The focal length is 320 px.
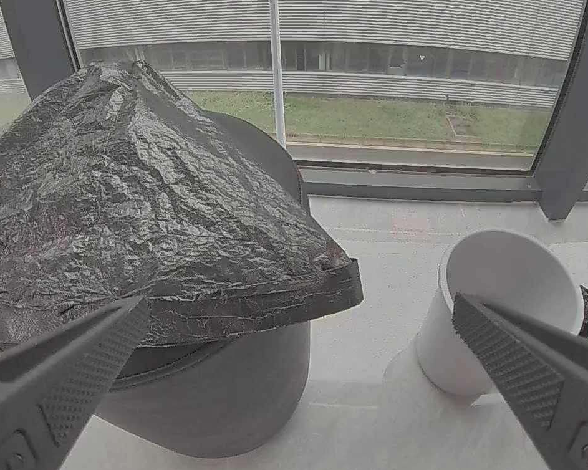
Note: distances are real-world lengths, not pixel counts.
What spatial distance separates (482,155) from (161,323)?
913 mm

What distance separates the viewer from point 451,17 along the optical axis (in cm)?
55.0

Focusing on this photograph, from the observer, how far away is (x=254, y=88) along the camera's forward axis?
74.1 cm

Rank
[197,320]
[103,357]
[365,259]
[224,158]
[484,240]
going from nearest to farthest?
[103,357], [197,320], [224,158], [484,240], [365,259]

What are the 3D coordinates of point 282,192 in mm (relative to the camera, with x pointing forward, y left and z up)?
(220, 8, 28)

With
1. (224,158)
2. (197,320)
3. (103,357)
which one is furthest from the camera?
(224,158)

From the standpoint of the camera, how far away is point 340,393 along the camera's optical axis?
565mm

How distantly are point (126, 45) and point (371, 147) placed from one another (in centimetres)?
71.0

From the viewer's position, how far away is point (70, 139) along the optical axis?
0.24 m

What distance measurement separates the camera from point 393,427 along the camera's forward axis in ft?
1.72

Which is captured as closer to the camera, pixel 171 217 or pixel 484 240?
pixel 171 217

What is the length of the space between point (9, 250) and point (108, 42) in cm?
74.4

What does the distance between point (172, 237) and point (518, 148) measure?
946 mm

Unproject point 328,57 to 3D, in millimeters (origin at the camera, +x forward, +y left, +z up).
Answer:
(660, -82, 399)

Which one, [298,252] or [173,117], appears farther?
[173,117]

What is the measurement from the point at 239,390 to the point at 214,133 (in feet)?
0.65

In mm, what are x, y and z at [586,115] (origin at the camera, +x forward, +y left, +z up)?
(567, -698, 231)

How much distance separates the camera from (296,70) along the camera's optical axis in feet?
2.28

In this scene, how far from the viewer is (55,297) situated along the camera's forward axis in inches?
6.97

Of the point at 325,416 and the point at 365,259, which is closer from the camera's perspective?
the point at 325,416

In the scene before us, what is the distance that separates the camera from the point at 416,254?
74.8 cm

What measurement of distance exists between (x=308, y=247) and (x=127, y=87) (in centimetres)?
22.4

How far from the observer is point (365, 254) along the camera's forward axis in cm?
75.5
